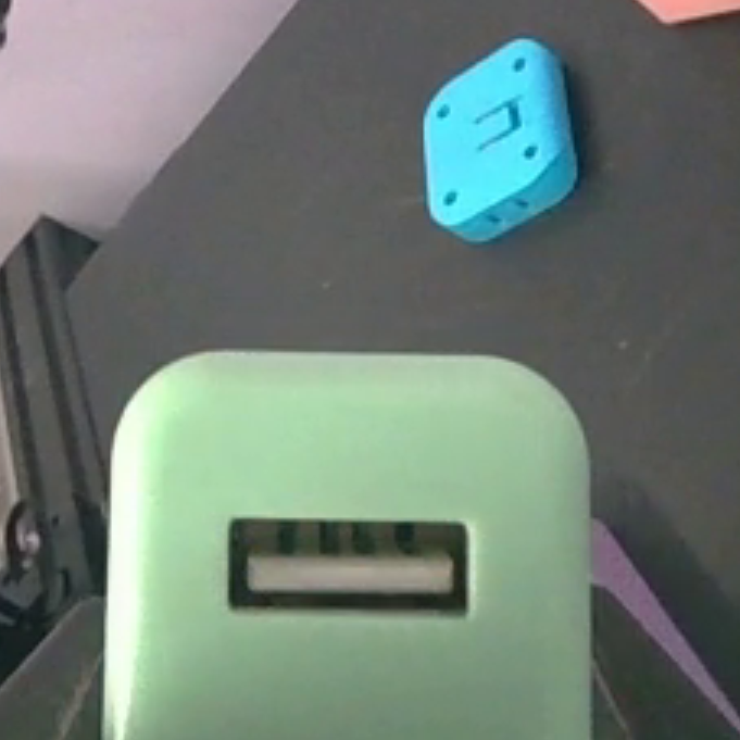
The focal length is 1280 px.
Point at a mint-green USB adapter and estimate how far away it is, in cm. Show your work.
Position in the image: (343, 679)
Edge pixels: (105, 671), (588, 671)
Apparent size = 588 - 105 = 483 px
Actual size ≈ 2.5 cm
Distance = focal length * actual size / apparent size = 1280 * 2.5 / 483 = 6.6 cm
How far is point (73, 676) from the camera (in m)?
0.077
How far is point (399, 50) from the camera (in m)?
0.543
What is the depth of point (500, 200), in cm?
43.3
